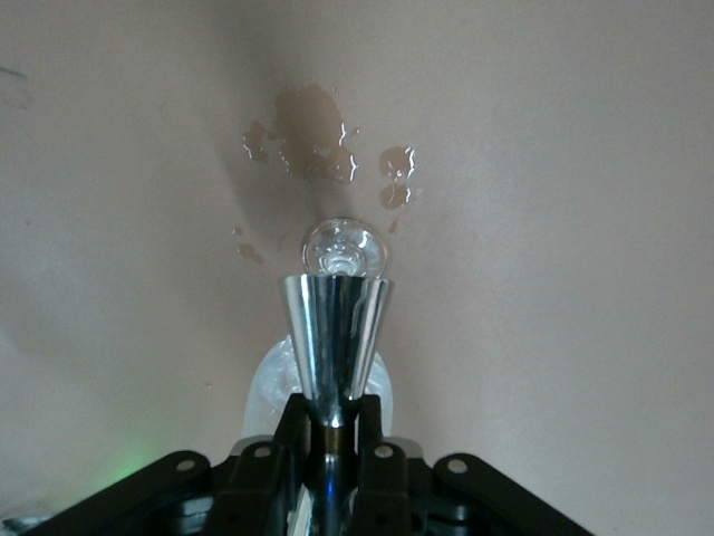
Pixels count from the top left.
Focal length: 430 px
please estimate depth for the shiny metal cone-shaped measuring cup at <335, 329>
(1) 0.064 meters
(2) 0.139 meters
(2)
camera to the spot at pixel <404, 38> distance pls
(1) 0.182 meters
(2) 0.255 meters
(2)
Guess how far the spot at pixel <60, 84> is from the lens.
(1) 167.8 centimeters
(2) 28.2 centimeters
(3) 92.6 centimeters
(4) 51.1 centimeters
(2)
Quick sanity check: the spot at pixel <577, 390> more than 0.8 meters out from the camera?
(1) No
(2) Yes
(1)
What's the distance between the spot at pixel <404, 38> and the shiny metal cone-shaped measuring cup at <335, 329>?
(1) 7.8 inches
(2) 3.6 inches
(1)
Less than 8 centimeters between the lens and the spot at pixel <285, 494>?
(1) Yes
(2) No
(2)
